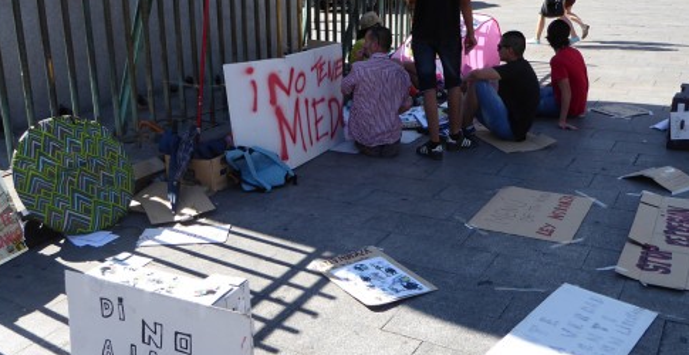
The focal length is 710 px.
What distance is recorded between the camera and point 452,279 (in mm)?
3778

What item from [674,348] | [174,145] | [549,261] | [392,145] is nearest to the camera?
[674,348]

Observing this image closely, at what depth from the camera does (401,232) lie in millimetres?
4396

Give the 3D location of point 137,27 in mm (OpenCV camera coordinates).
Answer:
(-1721, -1243, 5861)

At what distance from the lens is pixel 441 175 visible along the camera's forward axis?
18.0 ft

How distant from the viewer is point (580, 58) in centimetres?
682

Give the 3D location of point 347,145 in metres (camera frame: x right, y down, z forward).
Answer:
(0.02, -0.28, 6.28)

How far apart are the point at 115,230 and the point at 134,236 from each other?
0.53 feet

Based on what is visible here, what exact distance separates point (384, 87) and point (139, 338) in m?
3.51

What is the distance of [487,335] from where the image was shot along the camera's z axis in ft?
10.6

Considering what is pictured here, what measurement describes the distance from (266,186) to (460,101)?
1.94 metres

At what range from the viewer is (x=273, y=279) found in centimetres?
381

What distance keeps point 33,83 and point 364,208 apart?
3.39 m

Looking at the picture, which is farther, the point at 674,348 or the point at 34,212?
the point at 34,212

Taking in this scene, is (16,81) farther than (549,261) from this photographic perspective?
Yes

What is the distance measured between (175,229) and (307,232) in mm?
840

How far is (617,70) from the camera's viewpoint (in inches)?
379

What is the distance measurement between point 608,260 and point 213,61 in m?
5.28

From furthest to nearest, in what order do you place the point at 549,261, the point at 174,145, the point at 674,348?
the point at 174,145
the point at 549,261
the point at 674,348

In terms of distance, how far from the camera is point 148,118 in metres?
6.56

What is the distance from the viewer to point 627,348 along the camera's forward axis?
10.2 feet

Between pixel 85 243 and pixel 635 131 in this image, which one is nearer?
pixel 85 243

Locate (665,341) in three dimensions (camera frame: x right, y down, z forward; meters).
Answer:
(1.40, 0.72, 3.18)
